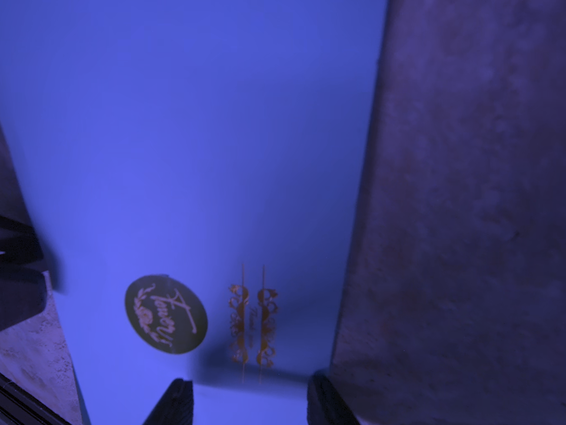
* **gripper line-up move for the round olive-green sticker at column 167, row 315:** Left 3.0 cm, up 1.4 cm.
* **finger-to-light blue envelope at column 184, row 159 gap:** 7.4 cm.
